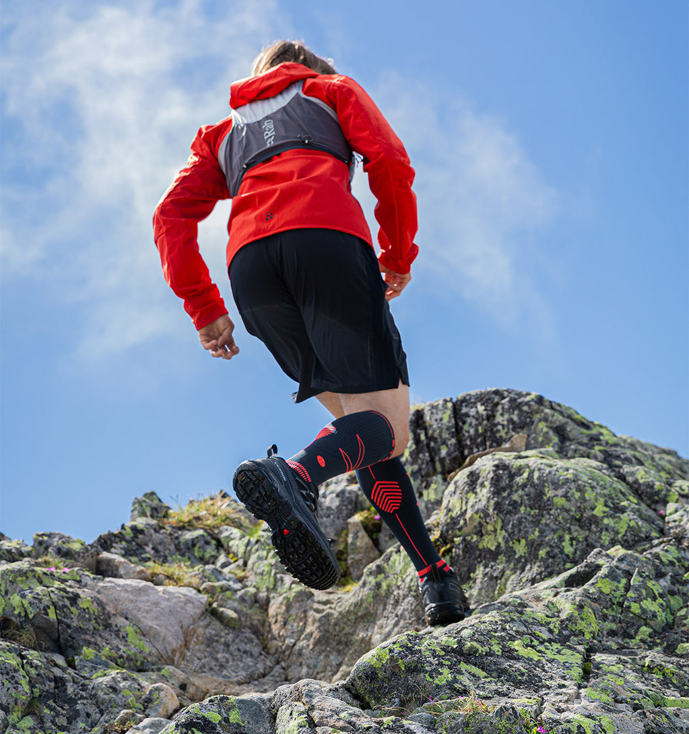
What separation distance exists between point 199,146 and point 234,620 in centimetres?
383

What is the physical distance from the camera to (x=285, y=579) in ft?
18.8

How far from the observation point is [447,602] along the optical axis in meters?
3.61

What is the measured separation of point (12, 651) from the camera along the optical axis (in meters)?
3.34

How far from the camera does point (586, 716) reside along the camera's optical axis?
2338 mm

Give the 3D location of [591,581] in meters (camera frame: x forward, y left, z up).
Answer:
(3.53, -1.42, -1.23)

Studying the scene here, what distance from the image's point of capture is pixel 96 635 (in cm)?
412

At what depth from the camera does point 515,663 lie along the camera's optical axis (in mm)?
2812

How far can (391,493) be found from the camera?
3.68m

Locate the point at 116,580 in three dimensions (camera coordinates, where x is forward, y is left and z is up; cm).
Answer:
(486, 180, -169)

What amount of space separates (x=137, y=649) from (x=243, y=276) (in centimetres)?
278

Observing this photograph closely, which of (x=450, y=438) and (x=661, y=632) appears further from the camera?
(x=450, y=438)

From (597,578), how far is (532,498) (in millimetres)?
936

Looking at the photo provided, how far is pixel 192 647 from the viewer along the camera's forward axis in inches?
189

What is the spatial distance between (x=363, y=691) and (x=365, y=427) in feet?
3.82

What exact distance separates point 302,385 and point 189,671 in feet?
8.21

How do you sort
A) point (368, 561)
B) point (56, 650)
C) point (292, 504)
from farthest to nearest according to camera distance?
point (368, 561), point (56, 650), point (292, 504)

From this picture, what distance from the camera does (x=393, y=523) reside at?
375 cm

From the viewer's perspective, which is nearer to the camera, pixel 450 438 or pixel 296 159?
pixel 296 159

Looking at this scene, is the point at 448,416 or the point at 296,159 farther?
the point at 448,416

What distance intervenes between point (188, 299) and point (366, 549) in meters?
3.33

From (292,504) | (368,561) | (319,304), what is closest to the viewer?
(292,504)

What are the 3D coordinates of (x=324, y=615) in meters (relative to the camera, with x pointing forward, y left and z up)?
(5.12, 0.16, -2.08)
